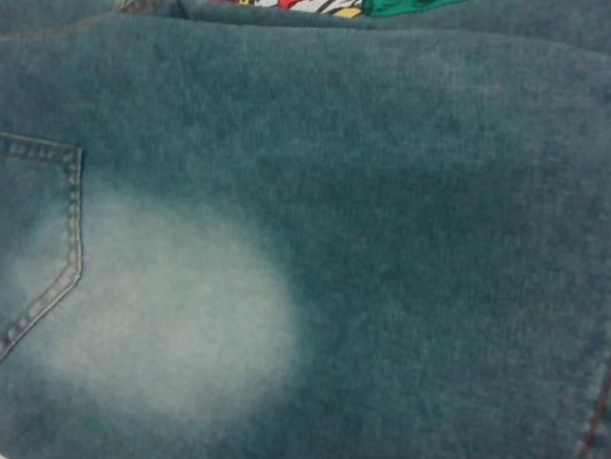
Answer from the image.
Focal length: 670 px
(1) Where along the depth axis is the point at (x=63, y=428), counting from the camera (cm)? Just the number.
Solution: 24.4
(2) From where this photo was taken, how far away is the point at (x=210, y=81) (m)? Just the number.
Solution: 0.235
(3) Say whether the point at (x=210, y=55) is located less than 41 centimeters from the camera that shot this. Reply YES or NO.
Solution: YES.
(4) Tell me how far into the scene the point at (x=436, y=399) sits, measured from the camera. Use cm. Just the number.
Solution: 19.1
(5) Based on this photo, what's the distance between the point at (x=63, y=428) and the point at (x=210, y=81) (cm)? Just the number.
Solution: 13.5
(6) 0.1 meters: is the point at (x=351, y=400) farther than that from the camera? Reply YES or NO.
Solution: YES.
